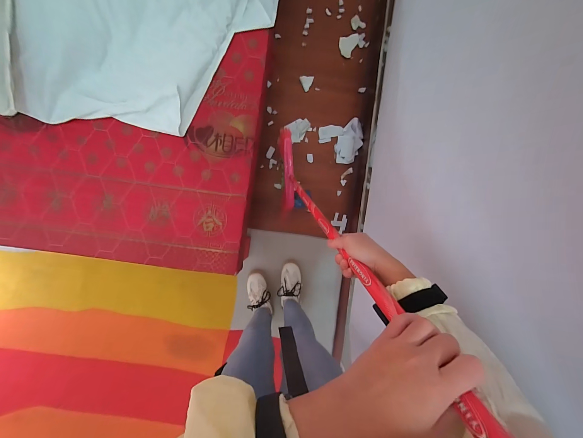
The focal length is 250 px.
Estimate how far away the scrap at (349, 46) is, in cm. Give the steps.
Endpoints: (349, 35), (349, 58)
Real span ≈ 11.0 cm
Span in the image = 58 - 35 = 23 px
Distance from the camera = focal length × real span / span in the image = 250 × 11.0 / 23 = 119.6 cm
